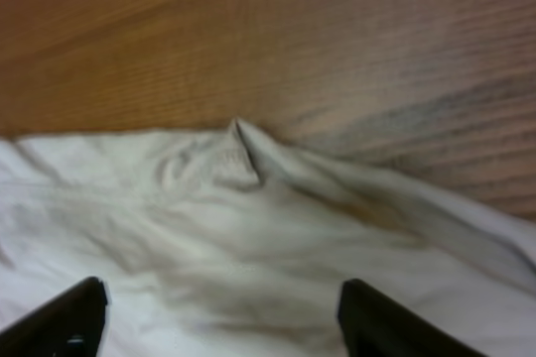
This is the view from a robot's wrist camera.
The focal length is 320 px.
(1) Tell me how much farther the gripper must advance to line up with the garment near <223, 224>. Use centimeters.
Solution: About 11 centimetres.
